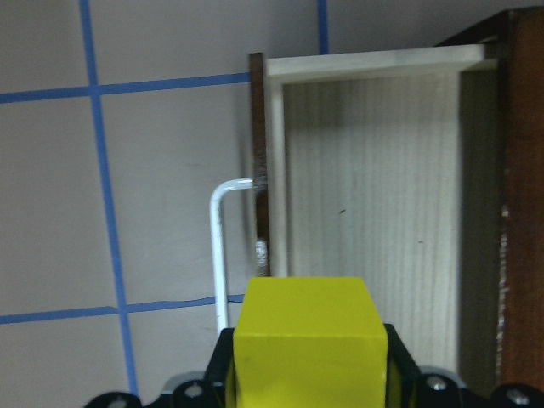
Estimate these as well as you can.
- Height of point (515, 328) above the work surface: 21.3 cm
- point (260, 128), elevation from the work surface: 19.1 cm
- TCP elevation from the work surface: 28.5 cm
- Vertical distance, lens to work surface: 43.4 cm
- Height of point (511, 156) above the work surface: 21.3 cm
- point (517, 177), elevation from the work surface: 21.3 cm
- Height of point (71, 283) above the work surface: 0.0 cm
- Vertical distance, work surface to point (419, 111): 12.6 cm
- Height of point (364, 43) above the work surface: 0.0 cm
